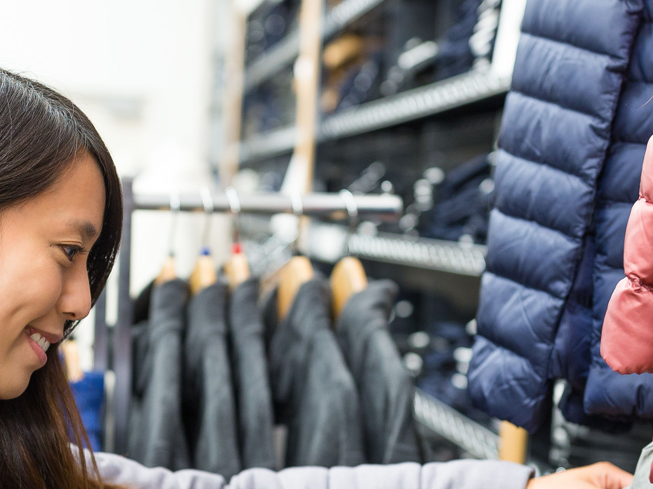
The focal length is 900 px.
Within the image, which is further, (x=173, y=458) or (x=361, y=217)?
(x=361, y=217)

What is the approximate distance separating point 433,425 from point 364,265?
1.54m

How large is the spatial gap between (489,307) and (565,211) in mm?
194

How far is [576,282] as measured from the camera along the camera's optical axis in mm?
1262

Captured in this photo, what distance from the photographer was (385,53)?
310cm

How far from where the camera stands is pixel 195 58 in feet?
19.4

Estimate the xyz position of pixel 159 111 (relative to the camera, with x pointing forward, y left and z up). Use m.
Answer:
(5.86, 1.08, 0.86)

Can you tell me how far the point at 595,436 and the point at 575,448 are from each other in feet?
0.14

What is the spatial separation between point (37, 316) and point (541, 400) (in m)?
0.70

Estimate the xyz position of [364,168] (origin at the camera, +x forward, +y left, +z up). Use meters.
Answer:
(3.40, -0.14, 0.28)

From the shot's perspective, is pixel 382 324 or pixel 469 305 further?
pixel 469 305

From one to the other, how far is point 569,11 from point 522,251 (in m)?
0.34

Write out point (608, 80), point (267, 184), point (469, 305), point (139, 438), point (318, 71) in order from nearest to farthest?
1. point (608, 80)
2. point (139, 438)
3. point (469, 305)
4. point (318, 71)
5. point (267, 184)

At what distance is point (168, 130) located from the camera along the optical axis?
5885mm

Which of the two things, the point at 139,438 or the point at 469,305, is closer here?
the point at 139,438

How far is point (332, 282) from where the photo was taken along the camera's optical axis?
1.70 meters

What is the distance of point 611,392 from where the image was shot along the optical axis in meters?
1.18

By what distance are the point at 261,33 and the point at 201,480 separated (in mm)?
4110

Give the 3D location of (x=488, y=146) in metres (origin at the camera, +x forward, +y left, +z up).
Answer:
(2.65, -0.47, 0.28)

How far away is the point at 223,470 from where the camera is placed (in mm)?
1374

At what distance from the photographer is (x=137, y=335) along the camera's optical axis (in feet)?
5.31

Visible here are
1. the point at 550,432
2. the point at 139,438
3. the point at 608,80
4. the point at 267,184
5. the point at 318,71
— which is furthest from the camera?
the point at 267,184

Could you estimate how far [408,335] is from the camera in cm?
300
